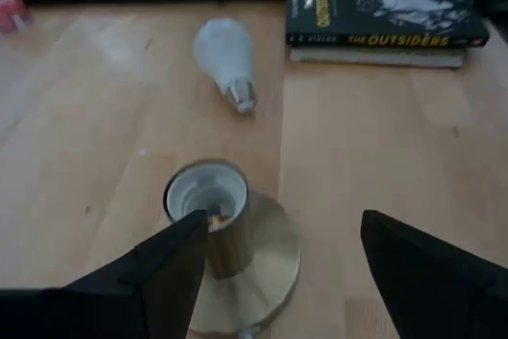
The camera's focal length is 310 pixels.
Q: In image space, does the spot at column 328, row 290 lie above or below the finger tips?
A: Below.
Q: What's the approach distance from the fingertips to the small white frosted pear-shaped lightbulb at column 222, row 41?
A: 0.22 m.
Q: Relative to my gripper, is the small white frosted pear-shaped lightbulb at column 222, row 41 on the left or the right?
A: Left.
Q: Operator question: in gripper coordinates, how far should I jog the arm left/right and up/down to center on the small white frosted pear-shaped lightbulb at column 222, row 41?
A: 0.04 m left, 0.07 m up.
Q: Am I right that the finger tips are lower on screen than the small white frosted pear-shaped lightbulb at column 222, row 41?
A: Yes.
